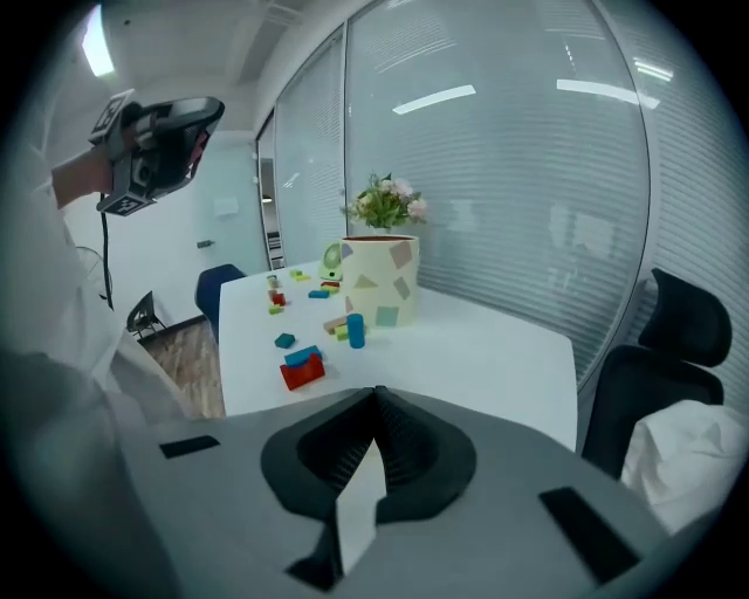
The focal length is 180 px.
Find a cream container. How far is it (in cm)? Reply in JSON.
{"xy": [380, 281], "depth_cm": 34.1}
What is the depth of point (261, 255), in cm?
231.2
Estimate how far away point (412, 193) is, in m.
0.43
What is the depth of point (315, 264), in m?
0.96
